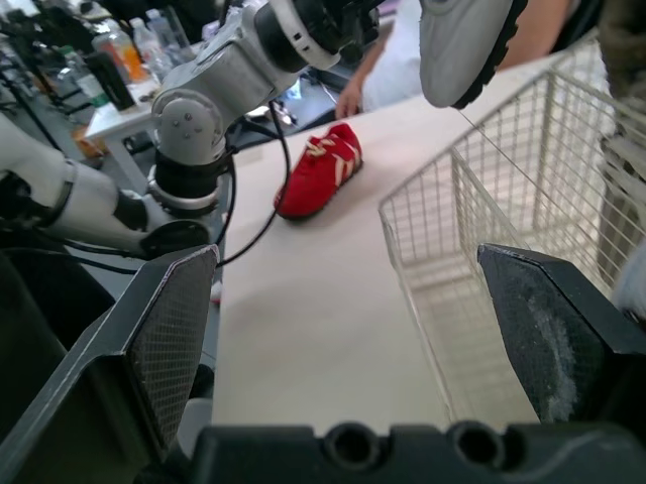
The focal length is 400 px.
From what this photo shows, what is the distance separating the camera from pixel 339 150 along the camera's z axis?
0.521 m

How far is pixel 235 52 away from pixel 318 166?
247 millimetres

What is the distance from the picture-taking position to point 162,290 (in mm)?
70

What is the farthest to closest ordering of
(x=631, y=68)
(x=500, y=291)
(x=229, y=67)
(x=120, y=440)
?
1. (x=229, y=67)
2. (x=631, y=68)
3. (x=500, y=291)
4. (x=120, y=440)

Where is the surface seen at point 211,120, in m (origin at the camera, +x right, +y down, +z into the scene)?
(-0.085, -0.093, 0.301)

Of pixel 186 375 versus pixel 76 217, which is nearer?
pixel 186 375

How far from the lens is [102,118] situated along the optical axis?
121.8 cm

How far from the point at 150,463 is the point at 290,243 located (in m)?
0.427

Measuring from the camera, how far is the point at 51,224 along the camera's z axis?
303 millimetres

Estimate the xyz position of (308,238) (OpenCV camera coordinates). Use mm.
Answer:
(-17, -3, 491)

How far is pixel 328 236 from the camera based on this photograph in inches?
19.02

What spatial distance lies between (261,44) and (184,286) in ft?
0.828

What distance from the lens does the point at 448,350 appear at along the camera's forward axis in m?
0.333

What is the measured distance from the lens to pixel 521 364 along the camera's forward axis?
81mm

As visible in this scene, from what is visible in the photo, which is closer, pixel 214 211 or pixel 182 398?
pixel 182 398

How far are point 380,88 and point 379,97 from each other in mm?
24

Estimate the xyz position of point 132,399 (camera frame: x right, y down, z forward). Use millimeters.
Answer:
(-30, 26, 62)

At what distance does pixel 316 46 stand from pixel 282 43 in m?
0.026

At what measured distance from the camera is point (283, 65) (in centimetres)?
29.0

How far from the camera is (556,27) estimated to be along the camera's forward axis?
30.64 inches

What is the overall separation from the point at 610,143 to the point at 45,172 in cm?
38.9

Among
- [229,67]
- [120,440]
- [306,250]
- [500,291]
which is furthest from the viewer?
[306,250]

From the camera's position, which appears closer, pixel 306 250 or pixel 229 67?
pixel 229 67
